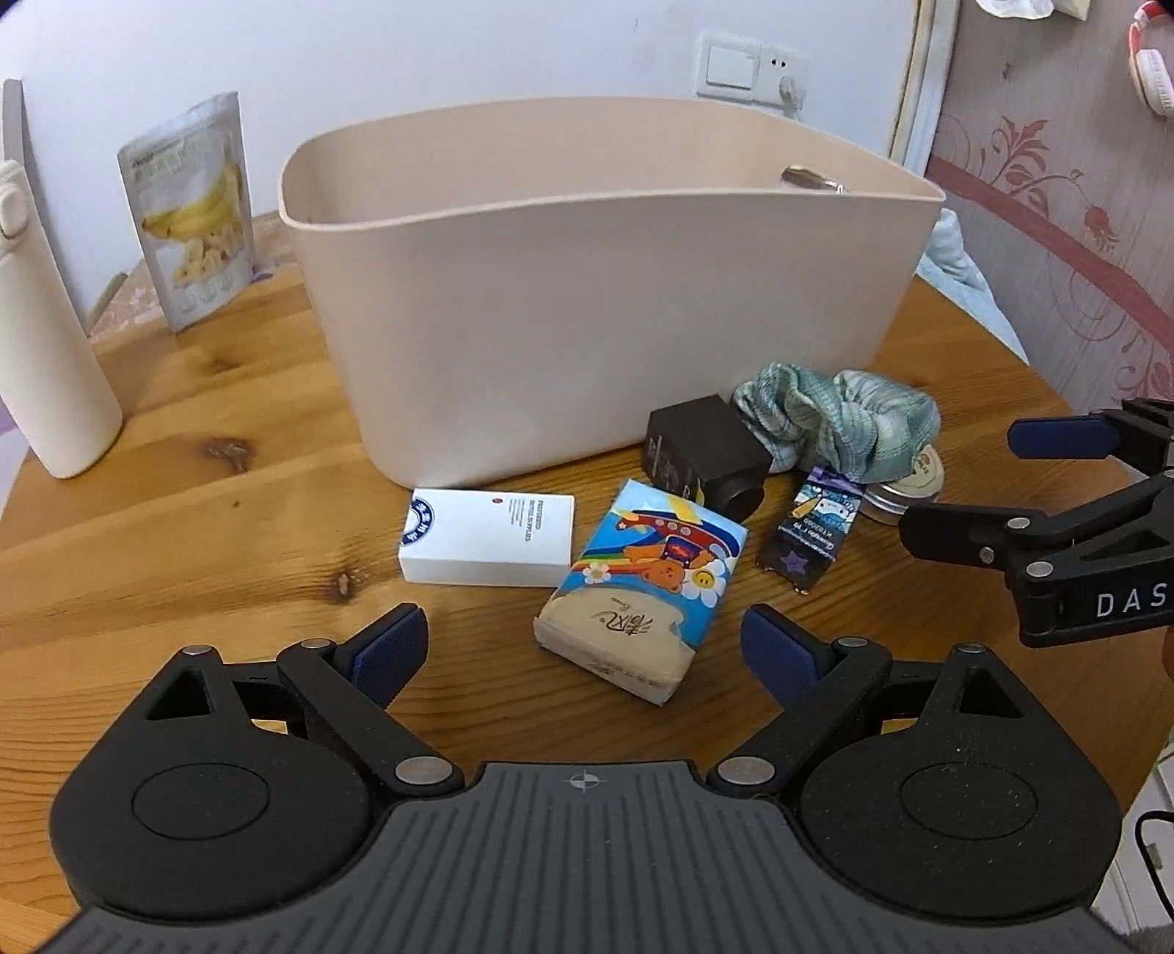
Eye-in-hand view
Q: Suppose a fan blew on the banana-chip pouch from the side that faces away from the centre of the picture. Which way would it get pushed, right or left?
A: Right.
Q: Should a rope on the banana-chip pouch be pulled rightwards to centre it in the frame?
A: Yes.
